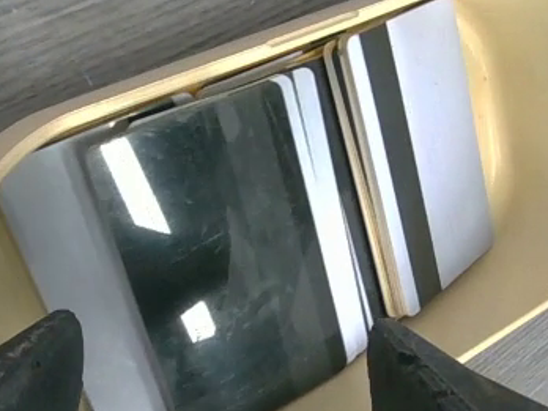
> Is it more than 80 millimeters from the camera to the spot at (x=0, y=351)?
Yes.
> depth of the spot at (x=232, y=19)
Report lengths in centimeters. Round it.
19
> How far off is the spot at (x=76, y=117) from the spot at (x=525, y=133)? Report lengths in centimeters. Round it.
15
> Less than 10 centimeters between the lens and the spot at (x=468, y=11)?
No.
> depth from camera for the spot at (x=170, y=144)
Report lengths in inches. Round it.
6
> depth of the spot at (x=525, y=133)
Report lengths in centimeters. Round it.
23
